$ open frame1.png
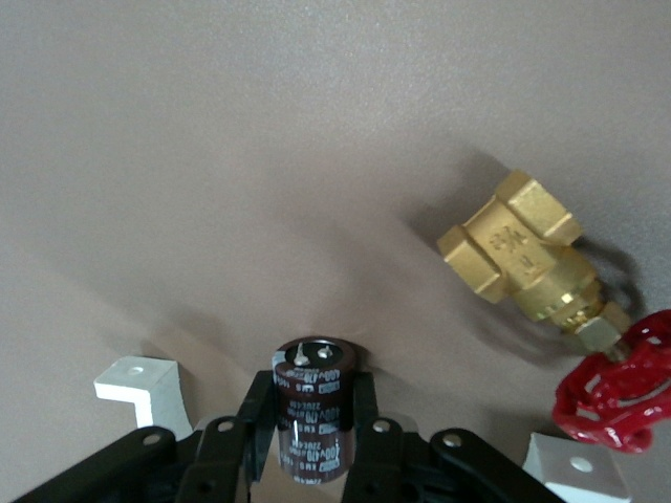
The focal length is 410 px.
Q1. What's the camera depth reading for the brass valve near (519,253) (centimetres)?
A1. Looks like 11.6 centimetres.

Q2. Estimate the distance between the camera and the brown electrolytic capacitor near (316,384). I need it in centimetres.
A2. It's 14.0 centimetres away.

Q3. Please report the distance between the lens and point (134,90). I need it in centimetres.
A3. Close to 15.4 centimetres.

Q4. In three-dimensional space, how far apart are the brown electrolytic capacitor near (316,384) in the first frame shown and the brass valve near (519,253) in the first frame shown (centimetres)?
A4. Straight line: 7.9 centimetres.

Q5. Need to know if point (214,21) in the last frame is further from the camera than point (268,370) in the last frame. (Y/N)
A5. N.

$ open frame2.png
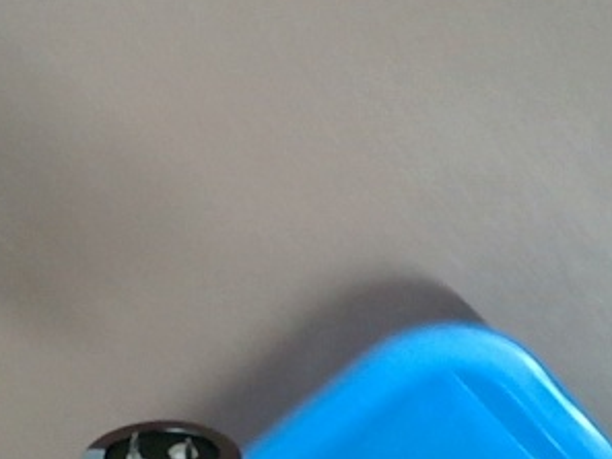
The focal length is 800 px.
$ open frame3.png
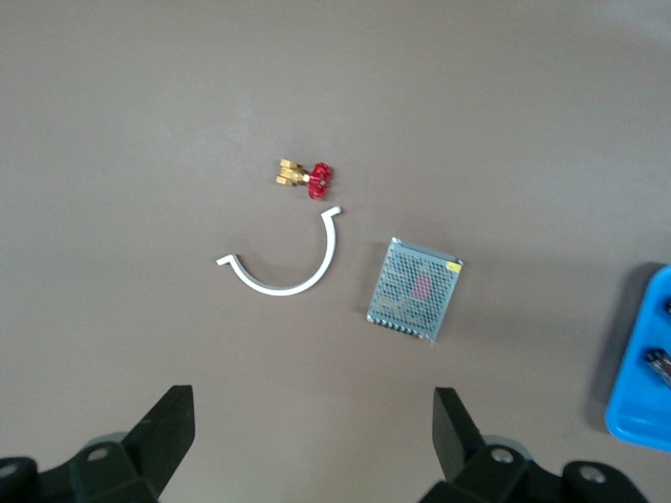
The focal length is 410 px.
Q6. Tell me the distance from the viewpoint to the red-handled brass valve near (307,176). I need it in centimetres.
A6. The depth is 57.3 centimetres.

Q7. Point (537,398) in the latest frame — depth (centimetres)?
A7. That's 61.1 centimetres.

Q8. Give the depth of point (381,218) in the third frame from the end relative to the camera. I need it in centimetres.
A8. Estimated at 14.5 centimetres.

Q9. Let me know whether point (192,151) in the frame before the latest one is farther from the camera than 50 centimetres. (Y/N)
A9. N.

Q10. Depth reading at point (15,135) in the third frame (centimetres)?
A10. 62.5 centimetres.

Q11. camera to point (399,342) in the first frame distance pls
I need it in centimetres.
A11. 15.6 centimetres or so.

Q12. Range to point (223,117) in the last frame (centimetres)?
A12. I'd estimate 59.5 centimetres.

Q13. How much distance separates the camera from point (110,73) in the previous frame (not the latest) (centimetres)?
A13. I'd estimate 25.2 centimetres.

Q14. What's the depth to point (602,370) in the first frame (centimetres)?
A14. I'd say 11.0 centimetres.

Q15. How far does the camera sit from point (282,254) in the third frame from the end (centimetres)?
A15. Around 15.8 centimetres.

